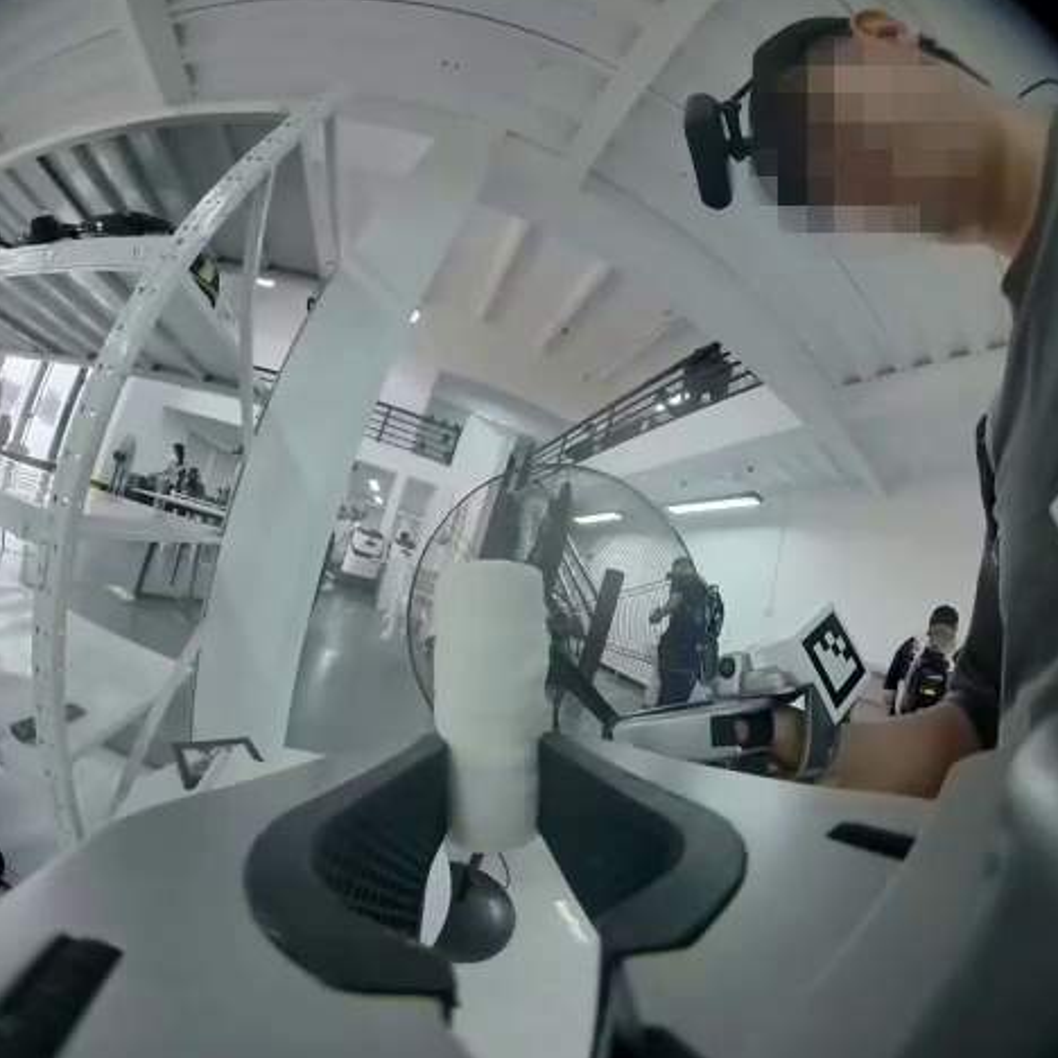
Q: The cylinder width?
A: Approx. 3.8 centimeters
